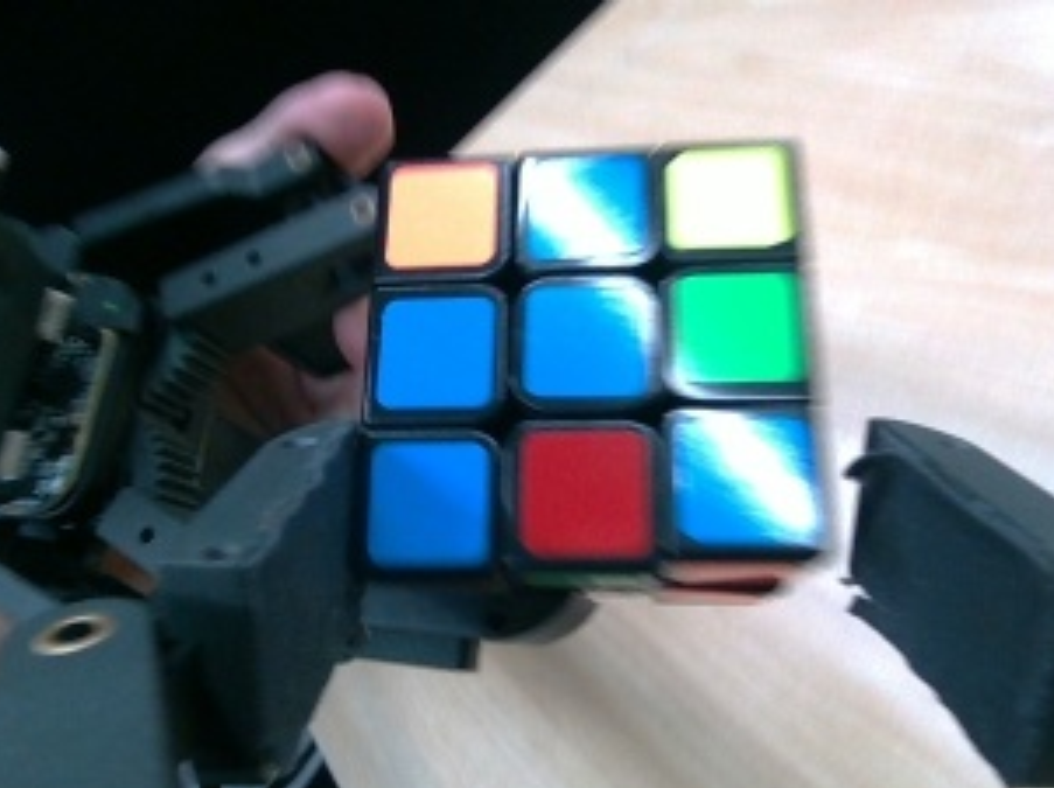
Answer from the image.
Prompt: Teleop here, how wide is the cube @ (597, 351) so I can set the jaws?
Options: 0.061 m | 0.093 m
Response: 0.061 m

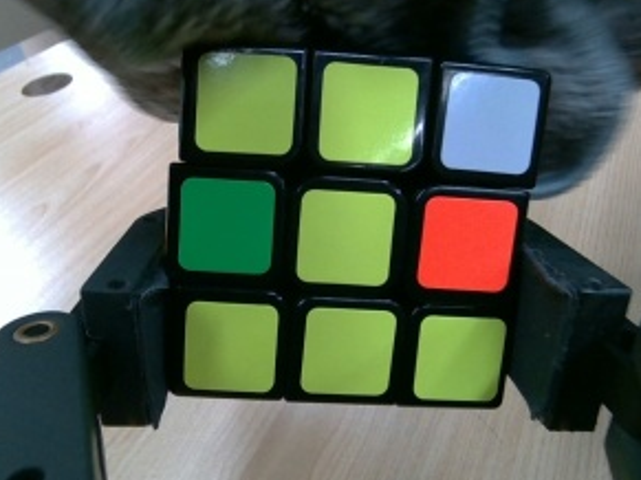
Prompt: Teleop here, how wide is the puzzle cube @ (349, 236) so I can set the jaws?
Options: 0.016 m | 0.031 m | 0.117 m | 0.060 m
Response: 0.060 m

